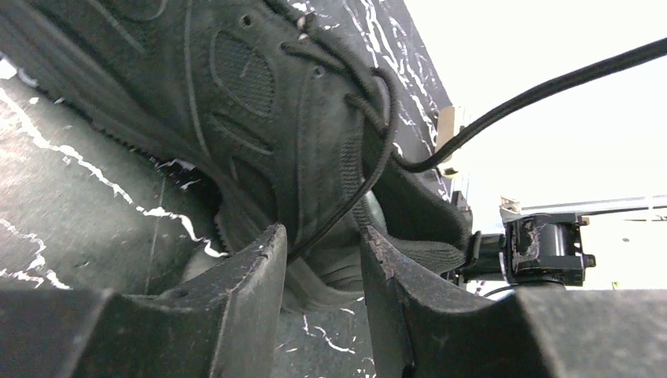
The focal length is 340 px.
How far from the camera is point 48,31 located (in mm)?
115

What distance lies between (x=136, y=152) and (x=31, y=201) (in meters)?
0.046

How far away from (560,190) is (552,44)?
346 millimetres

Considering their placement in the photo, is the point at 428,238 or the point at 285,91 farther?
the point at 428,238

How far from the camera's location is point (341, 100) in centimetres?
13.2

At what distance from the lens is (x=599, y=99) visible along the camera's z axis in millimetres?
536

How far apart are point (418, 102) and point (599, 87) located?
314 millimetres

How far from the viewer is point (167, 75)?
11.8 centimetres

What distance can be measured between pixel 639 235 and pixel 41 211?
482 mm

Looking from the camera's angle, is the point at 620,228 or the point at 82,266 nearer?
the point at 82,266

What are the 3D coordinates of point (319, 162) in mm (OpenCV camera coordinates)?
(-3, -12, 133)

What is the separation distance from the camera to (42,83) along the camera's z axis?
5.16 inches

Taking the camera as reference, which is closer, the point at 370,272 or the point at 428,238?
the point at 370,272

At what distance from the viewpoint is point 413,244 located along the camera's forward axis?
0.162 metres

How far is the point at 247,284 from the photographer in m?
0.083

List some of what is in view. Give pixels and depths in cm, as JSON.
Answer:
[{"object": "black sneaker", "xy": [260, 94], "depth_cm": 12.3}]

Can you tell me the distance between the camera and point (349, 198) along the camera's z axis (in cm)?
14.1

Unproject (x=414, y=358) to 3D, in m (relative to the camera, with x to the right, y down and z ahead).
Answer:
(0.016, 0.030, 0.061)
